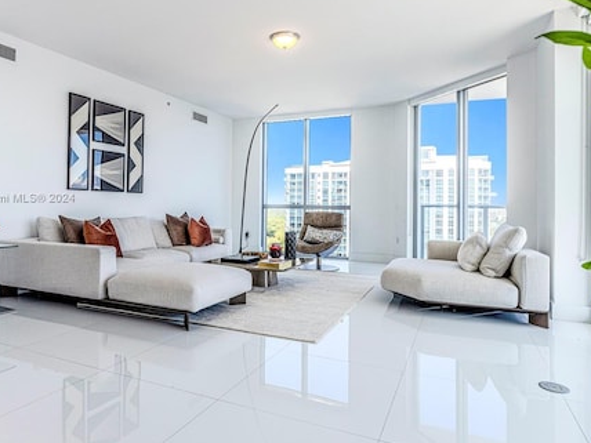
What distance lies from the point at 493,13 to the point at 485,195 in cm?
261

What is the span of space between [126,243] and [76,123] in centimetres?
158

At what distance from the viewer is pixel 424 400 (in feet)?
6.56

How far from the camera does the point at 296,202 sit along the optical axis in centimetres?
741

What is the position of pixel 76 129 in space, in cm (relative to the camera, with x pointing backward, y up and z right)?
(-487, 115, -262)

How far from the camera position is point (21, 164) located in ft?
14.4

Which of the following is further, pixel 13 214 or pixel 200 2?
pixel 13 214

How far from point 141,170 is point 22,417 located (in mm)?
4238

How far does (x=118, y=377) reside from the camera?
2.39 meters

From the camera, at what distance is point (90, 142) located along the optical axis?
5049mm

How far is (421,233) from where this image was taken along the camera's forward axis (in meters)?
5.97

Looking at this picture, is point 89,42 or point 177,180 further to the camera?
point 177,180

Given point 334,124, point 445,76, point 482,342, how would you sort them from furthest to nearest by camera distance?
point 334,124, point 445,76, point 482,342

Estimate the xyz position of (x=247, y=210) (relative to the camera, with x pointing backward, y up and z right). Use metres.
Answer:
(-7.77, 0.25, -0.91)

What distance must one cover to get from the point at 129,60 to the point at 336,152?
369 centimetres

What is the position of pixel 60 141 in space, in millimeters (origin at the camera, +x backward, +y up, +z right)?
(-4739, 964, -2726)

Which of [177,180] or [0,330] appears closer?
[0,330]

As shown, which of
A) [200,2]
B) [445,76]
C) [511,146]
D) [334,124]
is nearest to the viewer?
[200,2]

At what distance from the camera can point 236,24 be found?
11.9ft

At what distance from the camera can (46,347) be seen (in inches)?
115

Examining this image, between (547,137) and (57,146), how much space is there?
534cm

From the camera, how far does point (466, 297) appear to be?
3.18 m

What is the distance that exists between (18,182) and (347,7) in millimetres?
3873
